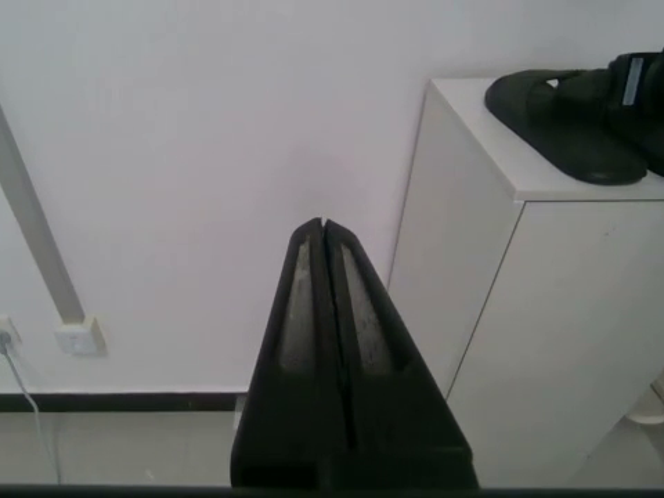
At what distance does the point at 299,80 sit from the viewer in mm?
477

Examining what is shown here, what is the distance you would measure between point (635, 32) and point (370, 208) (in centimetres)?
33.5

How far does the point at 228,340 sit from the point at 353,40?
0.473 m

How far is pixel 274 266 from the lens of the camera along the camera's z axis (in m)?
0.620

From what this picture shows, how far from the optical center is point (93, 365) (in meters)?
0.705

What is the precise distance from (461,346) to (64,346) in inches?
22.97

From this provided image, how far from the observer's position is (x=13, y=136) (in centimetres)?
46.6

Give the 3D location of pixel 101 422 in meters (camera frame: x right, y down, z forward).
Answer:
(-0.419, 0.317, 0.763)

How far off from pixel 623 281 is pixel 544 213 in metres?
0.114

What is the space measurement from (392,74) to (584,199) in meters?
0.254

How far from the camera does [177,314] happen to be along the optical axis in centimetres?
65.7

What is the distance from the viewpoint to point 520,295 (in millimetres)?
366

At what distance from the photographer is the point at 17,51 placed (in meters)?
0.419

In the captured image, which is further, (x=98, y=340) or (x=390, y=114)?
(x=98, y=340)

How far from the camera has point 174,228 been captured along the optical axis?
1.849 ft

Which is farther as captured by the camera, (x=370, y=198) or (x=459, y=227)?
(x=370, y=198)

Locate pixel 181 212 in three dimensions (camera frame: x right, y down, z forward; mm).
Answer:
(-192, -47, 551)

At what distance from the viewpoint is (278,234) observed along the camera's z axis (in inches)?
23.24

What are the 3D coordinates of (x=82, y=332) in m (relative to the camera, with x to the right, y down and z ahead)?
(-0.375, 0.126, 0.629)

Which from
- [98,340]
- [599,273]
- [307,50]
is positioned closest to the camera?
[599,273]

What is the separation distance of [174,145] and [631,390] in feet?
1.817

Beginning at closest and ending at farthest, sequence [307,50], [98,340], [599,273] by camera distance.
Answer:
[599,273] < [307,50] < [98,340]

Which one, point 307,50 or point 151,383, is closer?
point 307,50
